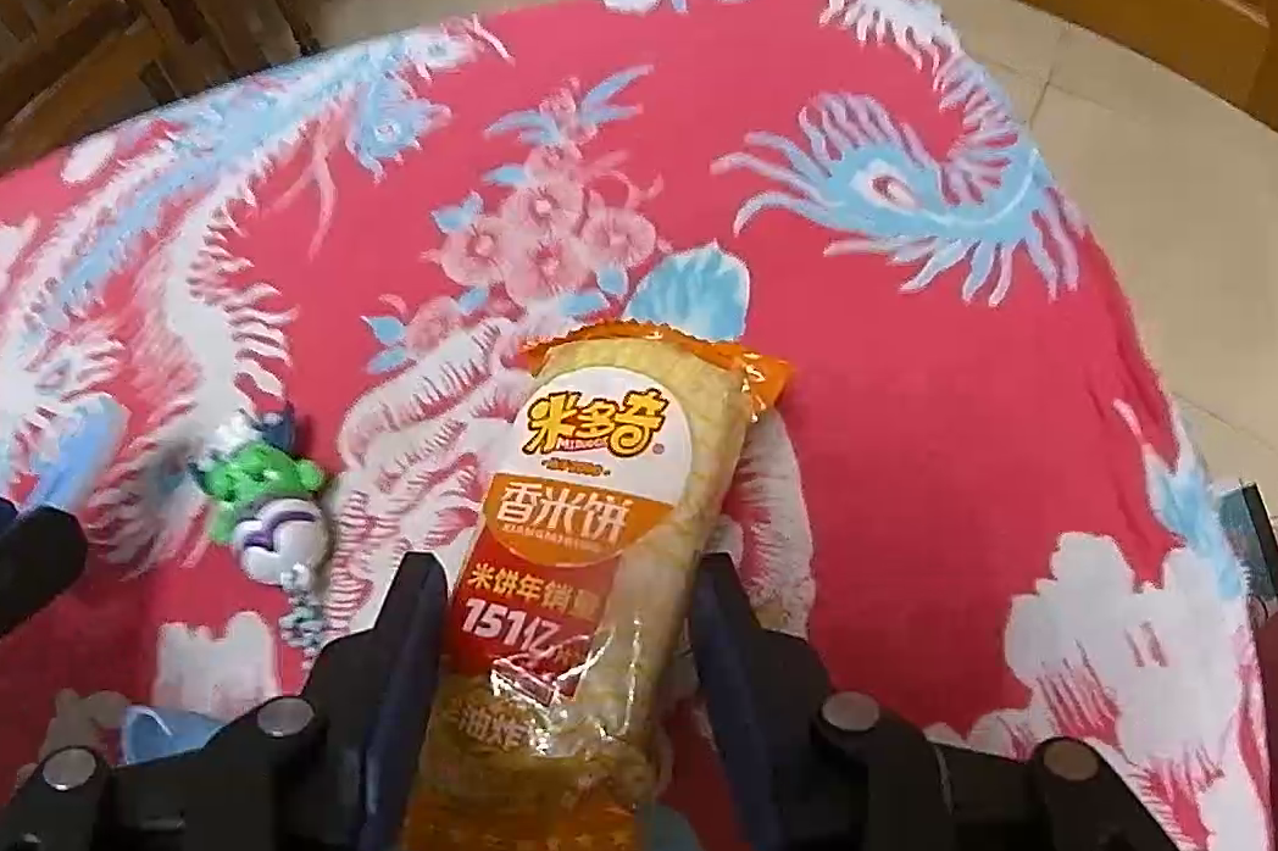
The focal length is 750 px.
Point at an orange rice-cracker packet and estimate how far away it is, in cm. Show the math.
Location: (626, 440)
Edge pixels: (464, 564), (678, 629)
Span in the image = √((678 − 464)² + (629 − 564)²) = 224 px
Physical span ≈ 3.6 cm
Distance = focal length × physical span ÷ span in the image = 750 × 3.6 ÷ 224 = 12.1 cm
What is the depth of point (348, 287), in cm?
20.3
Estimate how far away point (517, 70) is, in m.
0.247
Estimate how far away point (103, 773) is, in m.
0.064
